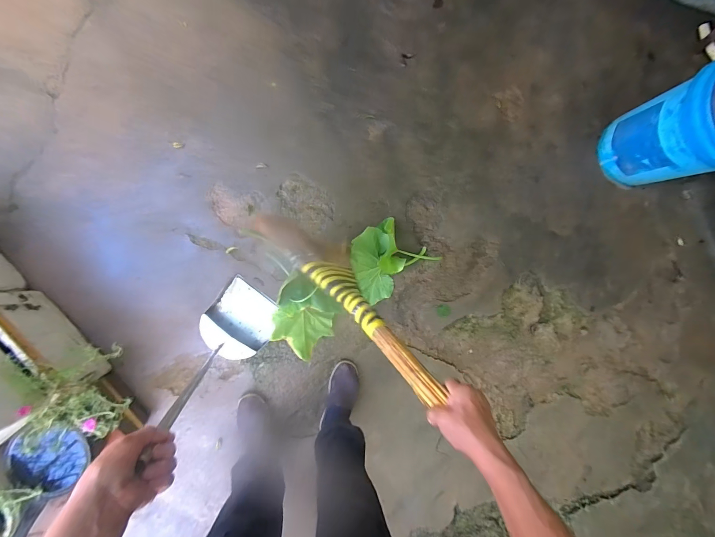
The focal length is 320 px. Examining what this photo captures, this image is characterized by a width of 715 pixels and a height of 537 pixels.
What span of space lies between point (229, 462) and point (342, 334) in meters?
0.583

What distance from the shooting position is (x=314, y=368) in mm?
1126

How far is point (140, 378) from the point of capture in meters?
1.053

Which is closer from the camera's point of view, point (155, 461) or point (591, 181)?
point (155, 461)

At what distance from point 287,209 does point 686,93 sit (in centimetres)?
127.4

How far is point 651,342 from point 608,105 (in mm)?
1014

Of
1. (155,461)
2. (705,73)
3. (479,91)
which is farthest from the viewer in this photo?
(479,91)

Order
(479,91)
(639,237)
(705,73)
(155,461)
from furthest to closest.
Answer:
1. (639,237)
2. (479,91)
3. (705,73)
4. (155,461)

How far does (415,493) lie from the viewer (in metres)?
1.140

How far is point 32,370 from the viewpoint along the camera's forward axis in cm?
79.3

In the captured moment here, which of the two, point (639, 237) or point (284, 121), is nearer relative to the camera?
point (284, 121)

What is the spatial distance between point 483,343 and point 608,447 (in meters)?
0.730

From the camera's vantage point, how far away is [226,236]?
107.0cm

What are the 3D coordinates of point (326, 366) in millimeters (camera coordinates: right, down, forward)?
(-110, 347, 1127)

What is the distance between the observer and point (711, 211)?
137.3 cm

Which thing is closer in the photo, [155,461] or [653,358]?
[155,461]

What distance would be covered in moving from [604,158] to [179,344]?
5.684ft

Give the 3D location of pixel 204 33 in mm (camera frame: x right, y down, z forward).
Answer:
(-515, -791, 1074)

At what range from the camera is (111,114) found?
0.997 metres

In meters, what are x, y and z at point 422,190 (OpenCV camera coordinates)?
(0.241, -0.290, 1.181)

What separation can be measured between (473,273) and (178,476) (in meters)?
1.233

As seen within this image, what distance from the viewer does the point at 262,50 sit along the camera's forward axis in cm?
108.8

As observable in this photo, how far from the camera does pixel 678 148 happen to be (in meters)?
1.010
